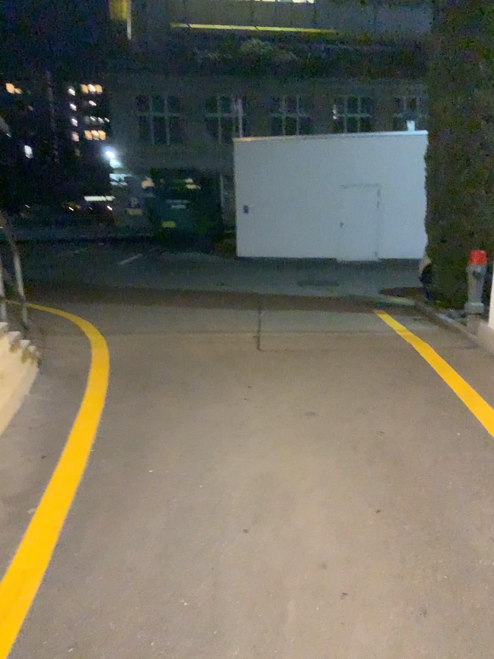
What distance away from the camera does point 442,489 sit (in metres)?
2.73

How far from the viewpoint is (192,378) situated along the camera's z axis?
179 inches

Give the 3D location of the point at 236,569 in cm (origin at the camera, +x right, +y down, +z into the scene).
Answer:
(-4, 99, 218)

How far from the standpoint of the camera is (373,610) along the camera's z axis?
1.95 meters

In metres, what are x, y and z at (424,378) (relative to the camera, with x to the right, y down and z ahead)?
(1.44, 0.45, 4.39)

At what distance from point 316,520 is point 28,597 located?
1.23 metres

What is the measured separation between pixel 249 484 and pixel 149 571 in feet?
2.59

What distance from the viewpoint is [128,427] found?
356 cm

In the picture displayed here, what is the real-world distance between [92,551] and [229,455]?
1.03 metres

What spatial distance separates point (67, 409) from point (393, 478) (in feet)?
7.50

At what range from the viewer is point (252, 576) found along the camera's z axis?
2.13 metres

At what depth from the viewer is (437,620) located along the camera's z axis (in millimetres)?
1906

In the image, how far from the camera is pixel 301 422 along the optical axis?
3.61m

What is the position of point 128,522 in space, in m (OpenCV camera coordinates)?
(-0.54, 0.92, 2.51)

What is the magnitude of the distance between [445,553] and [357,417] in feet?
4.76

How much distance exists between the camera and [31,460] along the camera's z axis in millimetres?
3119

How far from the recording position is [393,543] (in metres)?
2.32

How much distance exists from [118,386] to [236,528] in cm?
216
